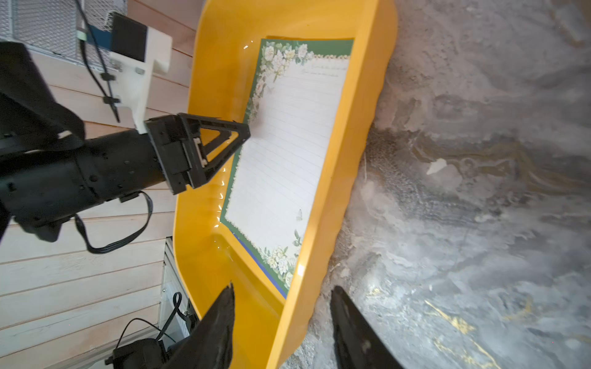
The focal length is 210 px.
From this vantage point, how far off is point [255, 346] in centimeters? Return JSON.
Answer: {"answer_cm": 21.0}
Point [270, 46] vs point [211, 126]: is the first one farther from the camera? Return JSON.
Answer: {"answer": true}
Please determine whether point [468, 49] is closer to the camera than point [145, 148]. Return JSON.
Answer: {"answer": true}
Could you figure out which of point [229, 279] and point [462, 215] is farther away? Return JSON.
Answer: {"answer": "point [229, 279]"}
